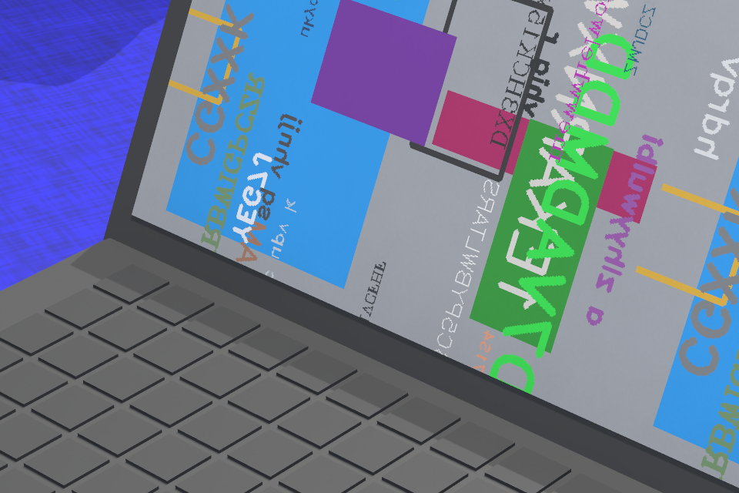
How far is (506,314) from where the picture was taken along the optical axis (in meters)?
0.685

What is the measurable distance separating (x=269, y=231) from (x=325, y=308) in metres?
0.031

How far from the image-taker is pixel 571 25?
0.678 meters

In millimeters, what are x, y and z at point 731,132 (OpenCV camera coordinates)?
(92, -29, 646)

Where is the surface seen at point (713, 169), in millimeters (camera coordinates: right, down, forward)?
(88, -20, 649)

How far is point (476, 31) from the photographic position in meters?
0.697

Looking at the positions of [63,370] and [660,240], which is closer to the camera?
[660,240]

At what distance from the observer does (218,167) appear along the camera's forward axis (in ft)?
2.469

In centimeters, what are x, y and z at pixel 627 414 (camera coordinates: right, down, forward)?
(6.7, 4.4, 66.0)

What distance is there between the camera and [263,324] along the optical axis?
73.1cm

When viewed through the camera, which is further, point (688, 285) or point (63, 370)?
point (63, 370)

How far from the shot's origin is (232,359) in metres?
0.713

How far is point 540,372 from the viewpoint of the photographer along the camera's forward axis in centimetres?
67.8

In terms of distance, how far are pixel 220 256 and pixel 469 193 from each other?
92 millimetres

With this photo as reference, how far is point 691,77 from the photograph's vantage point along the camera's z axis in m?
0.654

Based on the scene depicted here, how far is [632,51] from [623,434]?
10.0 cm

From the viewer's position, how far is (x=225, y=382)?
0.702 m

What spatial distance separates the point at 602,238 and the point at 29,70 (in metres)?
0.315

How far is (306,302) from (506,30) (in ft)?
0.330

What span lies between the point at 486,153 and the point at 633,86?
0.049m
